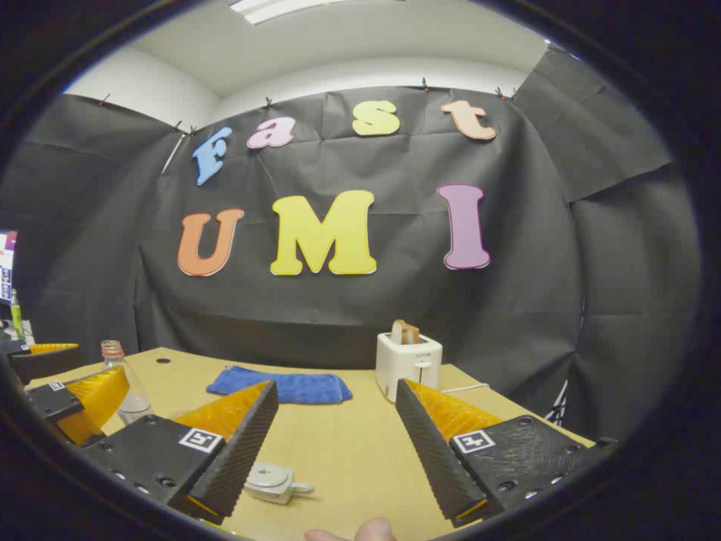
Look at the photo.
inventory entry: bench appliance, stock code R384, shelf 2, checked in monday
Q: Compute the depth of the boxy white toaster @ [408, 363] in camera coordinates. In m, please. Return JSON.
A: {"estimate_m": 0.471}
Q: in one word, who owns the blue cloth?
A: unknown
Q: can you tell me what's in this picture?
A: a fisheye view past black and orange gripper jaws of a wooden table with a few household items, in front of a black backdrop with colorful letters spelling "fast umi".
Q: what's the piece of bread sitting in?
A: the white toaster
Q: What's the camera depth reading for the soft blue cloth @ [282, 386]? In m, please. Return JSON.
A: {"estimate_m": 0.509}
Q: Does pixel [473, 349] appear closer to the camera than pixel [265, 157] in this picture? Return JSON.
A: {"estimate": true}
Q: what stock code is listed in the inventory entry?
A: R384
